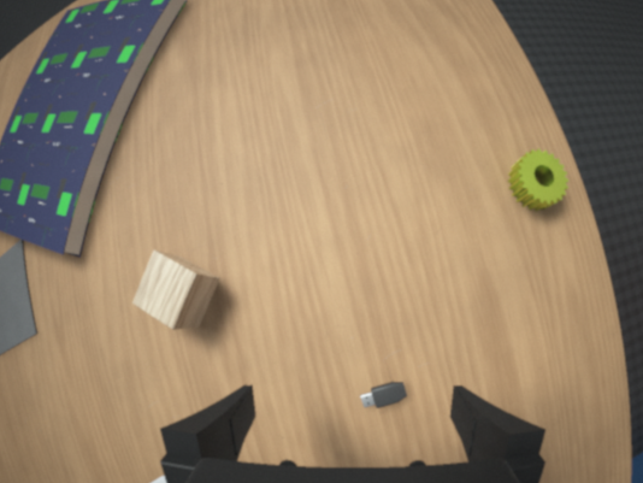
(1) relative position of the block at (175, 290) wrt fingertips in gripper coords
Tell me briefly.
Solution: Approximately 9.8 cm to the left, 4.2 cm up and 3.8 cm forward.
(2) Left or right of the gripper: the plug at (384, 395)? Tell me briefly.
Solution: Right, as far as I can tell.
(3) How should I move, left or right, to get my gripper in line with the gear at (546, 177)? Tell me briefly.
Solution: Right.
(4) Horizontal alignment with the tile at (9, 300) requires moving which way, left or right? Tell me briefly.
Solution: I'm going with left.
(5) how much do we shift the wrist sideways to center the fingers on the book at (74, 118)
Tell me briefly.
Solution: About 22.5 cm to the left, I think.
(6) Horizontal and vertical move so the jaws point at point (314, 102)? Tell me briefly.
Solution: Needs 2.5 cm to the left and 15.9 cm up to point at point (314, 102).
